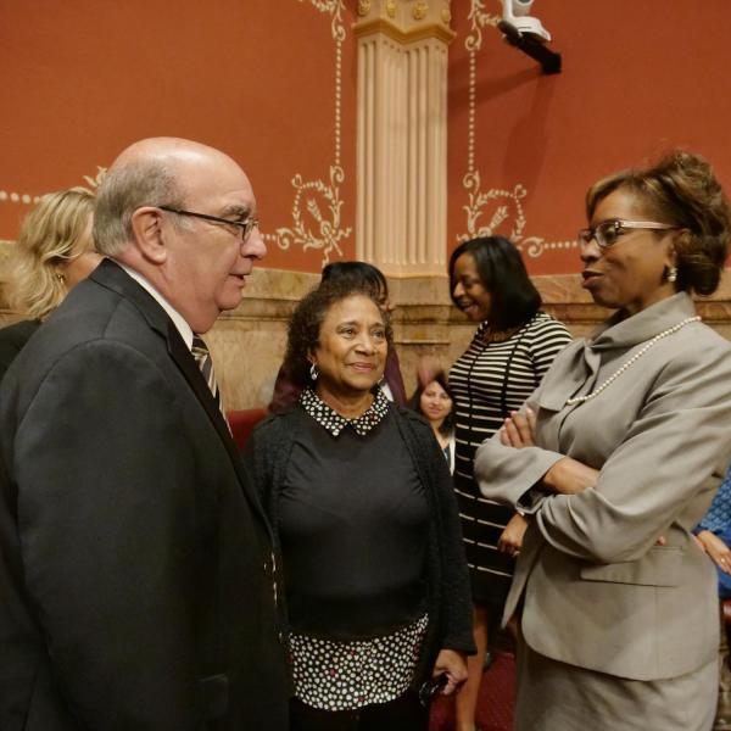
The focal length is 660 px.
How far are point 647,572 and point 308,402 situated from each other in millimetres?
892

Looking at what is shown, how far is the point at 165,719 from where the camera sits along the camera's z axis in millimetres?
800

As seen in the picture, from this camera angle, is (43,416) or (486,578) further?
(486,578)

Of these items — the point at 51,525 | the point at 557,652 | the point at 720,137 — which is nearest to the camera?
the point at 51,525

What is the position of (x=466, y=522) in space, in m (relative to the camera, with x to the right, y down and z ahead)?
(0.38, 0.59, 2.47)

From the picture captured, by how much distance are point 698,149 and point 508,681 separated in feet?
8.34

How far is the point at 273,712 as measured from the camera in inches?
40.6

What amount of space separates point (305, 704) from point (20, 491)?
1.03 m

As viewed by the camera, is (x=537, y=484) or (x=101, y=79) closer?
(x=537, y=484)

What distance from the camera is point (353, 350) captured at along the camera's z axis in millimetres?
1732

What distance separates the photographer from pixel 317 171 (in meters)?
3.43

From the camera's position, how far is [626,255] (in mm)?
1334

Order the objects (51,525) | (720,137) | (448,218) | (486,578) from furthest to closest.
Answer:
(448,218) → (720,137) → (486,578) → (51,525)

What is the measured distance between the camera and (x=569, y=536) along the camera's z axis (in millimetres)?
1223

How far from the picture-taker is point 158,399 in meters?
0.81

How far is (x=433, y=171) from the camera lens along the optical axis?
3.81 meters

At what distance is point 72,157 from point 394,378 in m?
1.44

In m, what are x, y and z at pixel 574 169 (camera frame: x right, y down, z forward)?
(1.08, -1.01, 3.39)

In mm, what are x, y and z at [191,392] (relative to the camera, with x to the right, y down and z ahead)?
(-238, 38, 902)

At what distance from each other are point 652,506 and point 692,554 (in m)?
0.23

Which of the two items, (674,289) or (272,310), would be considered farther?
(272,310)

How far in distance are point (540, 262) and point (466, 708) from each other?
2222 mm

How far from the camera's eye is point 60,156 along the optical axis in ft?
7.77
